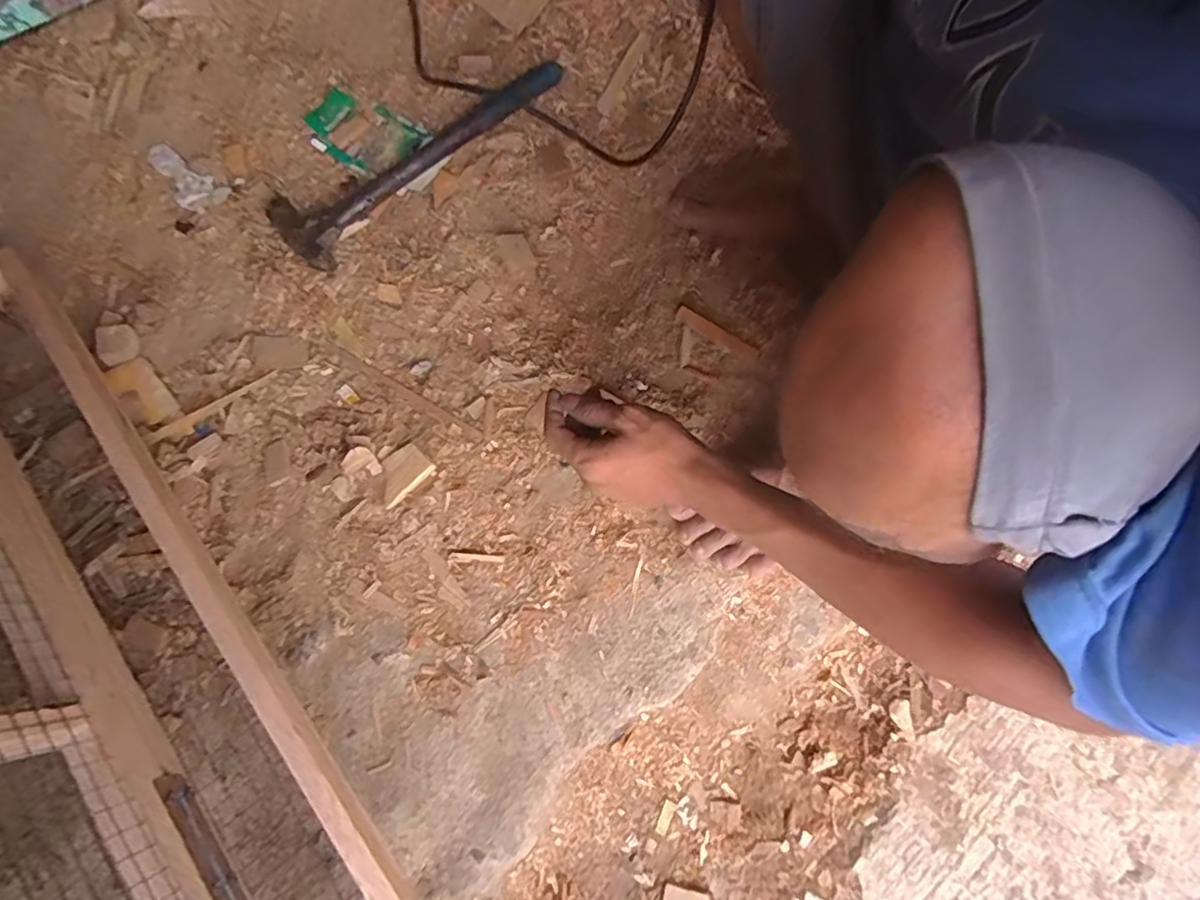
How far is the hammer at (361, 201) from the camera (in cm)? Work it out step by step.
Edge pixels: (268, 219), (564, 71)
True span parallel to the image plane ≈ 34.7 cm
Apparent span = √((564 - 268)² + (219 - 71)²) = 331 px
Focal length ≈ 610 px
Distance from the camera = focal length · true span / apparent span = 610 · 34.7 / 331 = 63.9 cm
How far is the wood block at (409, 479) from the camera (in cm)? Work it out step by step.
Edge pixels: (383, 504), (434, 463)
True span parallel to the image plane ≈ 6.1 cm
Apparent span = √((434 - 383)² + (504 - 463)²) = 65 px
Distance from the camera = focal length · true span / apparent span = 610 · 6.1 / 65 = 57.2 cm
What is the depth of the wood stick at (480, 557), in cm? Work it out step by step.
Edge pixels: (449, 556), (505, 560)
True span parallel to the image plane ≈ 5.1 cm
Apparent span = √((505 - 449)² + (560 - 556)²) = 56 px
Distance from the camera = focal length · true span / apparent span = 610 · 5.1 / 56 = 55.6 cm
